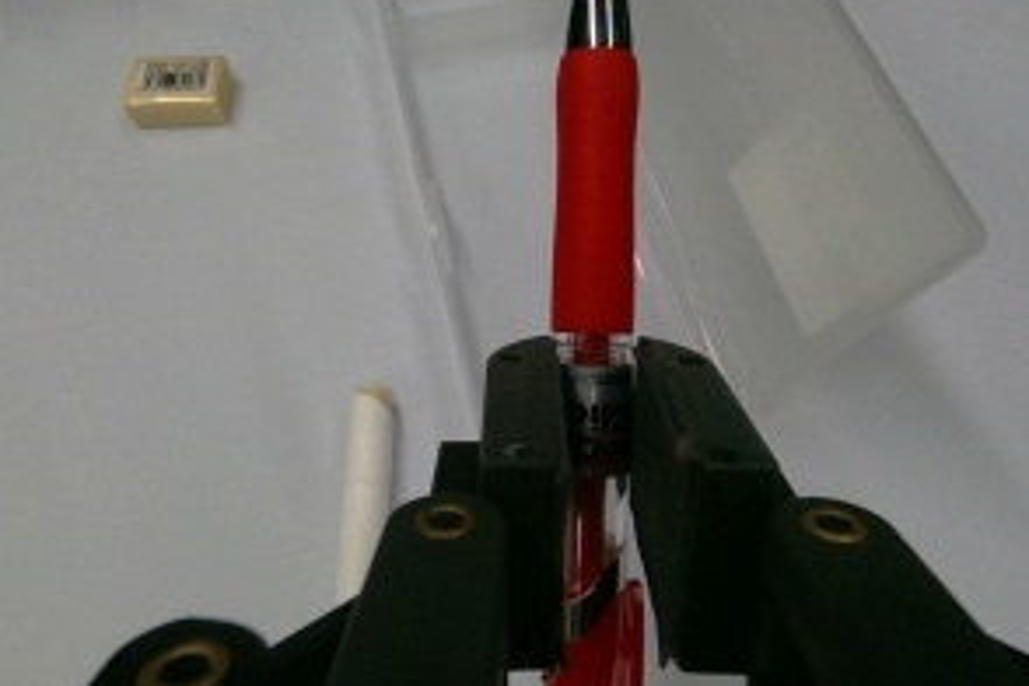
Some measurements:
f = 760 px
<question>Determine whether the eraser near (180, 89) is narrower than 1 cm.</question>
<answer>No</answer>
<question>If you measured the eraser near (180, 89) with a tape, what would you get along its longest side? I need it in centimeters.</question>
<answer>3.4 cm</answer>
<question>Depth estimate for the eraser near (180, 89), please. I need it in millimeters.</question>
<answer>258 mm</answer>
